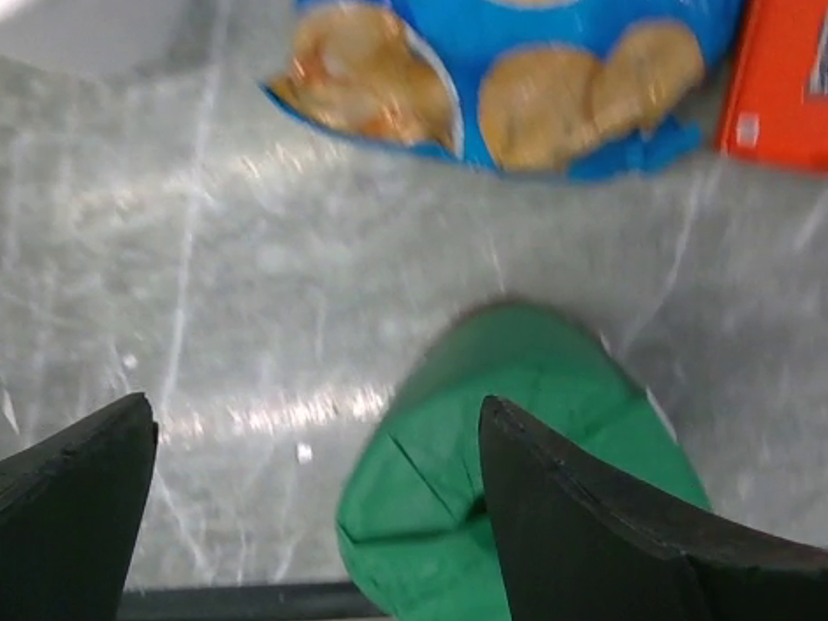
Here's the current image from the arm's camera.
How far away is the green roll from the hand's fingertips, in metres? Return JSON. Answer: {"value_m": 0.098}
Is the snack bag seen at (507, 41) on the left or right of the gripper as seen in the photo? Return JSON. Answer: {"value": "right"}
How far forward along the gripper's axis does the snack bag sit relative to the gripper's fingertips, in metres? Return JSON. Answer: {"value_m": 0.191}
